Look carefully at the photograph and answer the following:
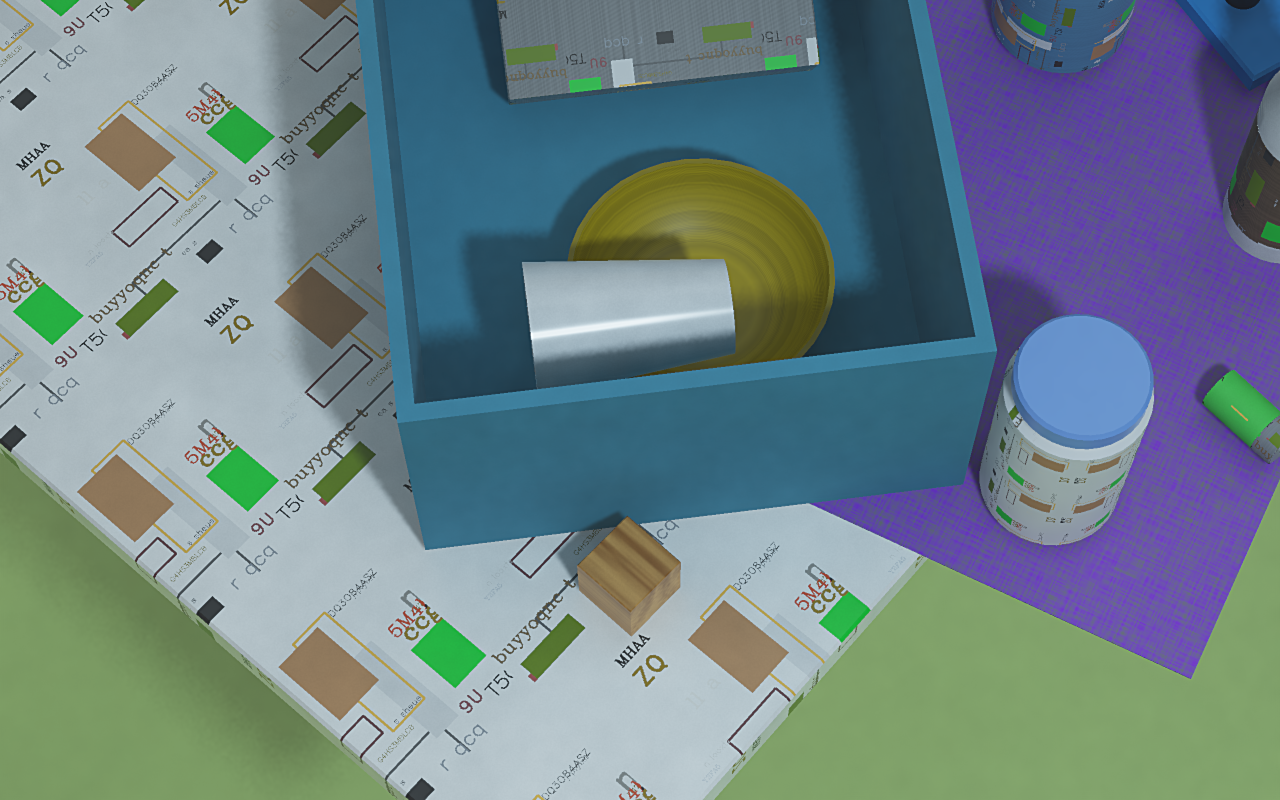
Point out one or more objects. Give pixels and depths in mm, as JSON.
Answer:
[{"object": "cup", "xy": [625, 317], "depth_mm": 1426}]

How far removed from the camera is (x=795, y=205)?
5.011 feet

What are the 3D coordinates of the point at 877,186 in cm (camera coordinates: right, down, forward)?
(13.9, -12.5, 157.6)

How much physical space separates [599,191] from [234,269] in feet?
0.710

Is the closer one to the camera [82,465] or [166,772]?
[82,465]

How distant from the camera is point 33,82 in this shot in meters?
1.615

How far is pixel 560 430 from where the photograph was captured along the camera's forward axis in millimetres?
1364

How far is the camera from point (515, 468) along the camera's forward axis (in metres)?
1.400

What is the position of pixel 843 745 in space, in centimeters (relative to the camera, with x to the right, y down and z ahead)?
(17.4, 29.6, 231.5)

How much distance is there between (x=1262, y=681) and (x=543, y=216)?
1032 mm

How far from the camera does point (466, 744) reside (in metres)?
1.440

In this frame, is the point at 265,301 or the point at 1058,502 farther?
the point at 265,301

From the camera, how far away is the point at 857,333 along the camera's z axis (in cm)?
153.6

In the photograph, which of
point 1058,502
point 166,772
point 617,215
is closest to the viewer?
point 1058,502

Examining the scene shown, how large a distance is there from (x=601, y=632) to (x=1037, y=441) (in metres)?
0.263

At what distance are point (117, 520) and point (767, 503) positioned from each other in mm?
360

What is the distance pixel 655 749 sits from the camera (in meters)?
1.438

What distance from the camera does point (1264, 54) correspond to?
1.597m
